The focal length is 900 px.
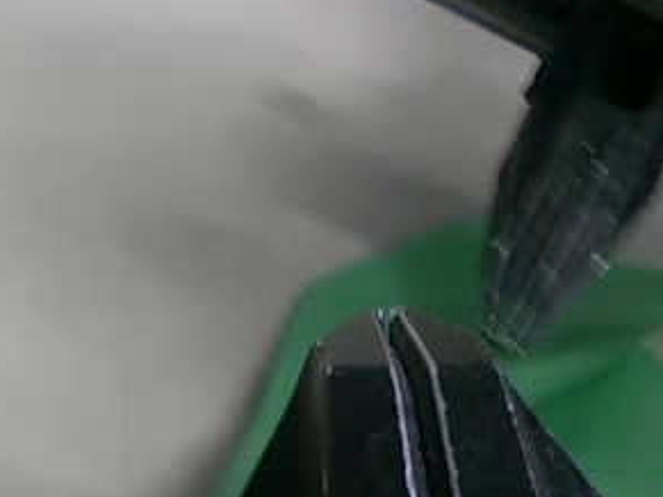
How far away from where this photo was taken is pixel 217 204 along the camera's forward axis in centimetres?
23.1

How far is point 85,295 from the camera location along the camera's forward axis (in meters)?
0.201

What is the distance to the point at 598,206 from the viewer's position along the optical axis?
0.186 meters

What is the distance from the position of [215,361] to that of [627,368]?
10.2cm

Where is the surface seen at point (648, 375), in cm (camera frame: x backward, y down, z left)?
(-22.0, 3.1, -7.8)

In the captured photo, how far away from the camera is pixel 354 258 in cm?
22.6

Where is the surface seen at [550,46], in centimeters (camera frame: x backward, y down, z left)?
(-21.7, -4.8, -5.2)

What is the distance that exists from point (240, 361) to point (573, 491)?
135mm

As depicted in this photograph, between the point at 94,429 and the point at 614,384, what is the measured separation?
0.399 ft

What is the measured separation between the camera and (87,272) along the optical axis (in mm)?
206

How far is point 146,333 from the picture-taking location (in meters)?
0.196

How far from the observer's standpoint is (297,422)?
0.075m

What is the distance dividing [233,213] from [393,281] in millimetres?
45

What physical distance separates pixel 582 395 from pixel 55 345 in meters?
0.120

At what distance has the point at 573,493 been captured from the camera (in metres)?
0.067

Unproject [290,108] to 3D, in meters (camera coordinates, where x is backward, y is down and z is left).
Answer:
(-0.266, -0.041, 0.012)

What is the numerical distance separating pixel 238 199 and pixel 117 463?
0.276ft

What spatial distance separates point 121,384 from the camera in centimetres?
18.6
